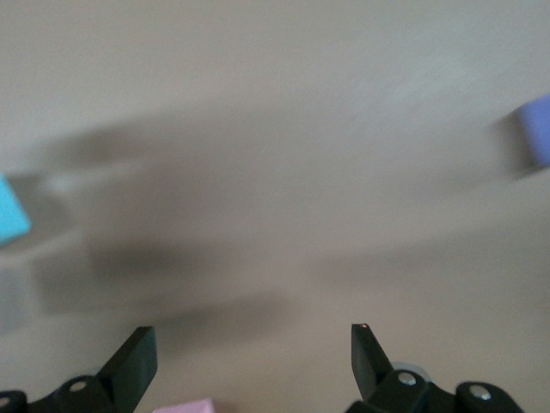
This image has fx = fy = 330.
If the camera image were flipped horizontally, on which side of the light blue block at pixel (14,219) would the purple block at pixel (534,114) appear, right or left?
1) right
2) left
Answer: 2) left
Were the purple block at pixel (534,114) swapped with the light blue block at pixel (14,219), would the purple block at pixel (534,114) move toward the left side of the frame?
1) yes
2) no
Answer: 1) yes
